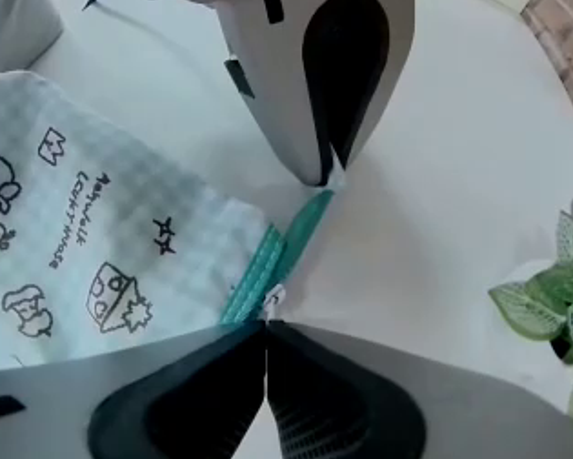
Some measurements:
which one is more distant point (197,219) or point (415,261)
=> That's point (415,261).
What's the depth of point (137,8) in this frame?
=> The camera is 20.5 centimetres from point (137,8).
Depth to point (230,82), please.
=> Estimated at 18.0 centimetres.
